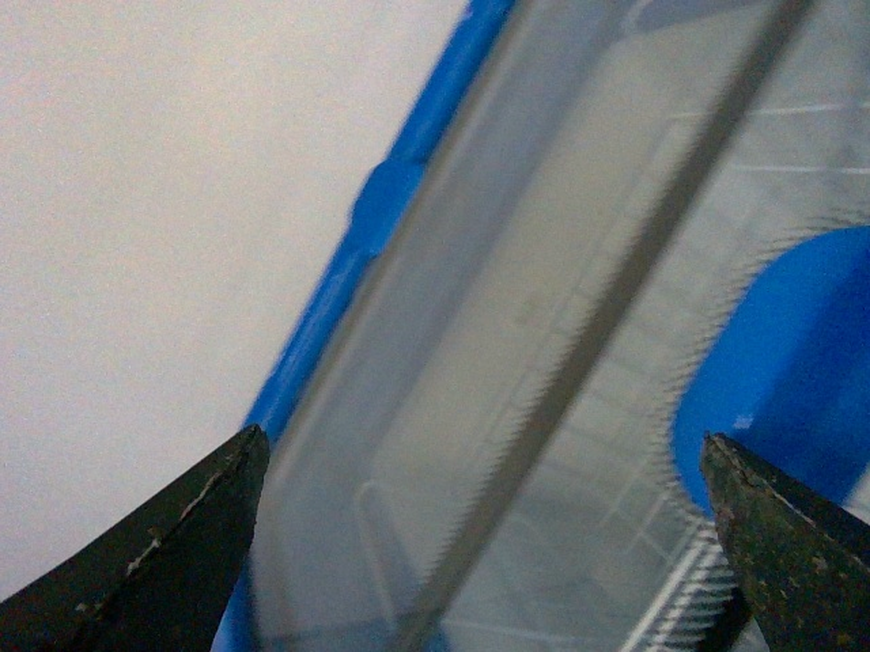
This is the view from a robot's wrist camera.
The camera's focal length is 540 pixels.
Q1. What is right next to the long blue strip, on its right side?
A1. A clear, see-through plastic wall

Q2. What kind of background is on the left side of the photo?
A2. It is a plain, pale grey-white surface.

Q3. The point seen at [802, 341]: lateral and vertical shift needed to align the TCP?
A3. Right 2.3 in; up 0.8 in

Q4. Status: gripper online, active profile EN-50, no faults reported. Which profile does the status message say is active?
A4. The active profile is EN-50.

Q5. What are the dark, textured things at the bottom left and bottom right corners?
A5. The gripper's fingers

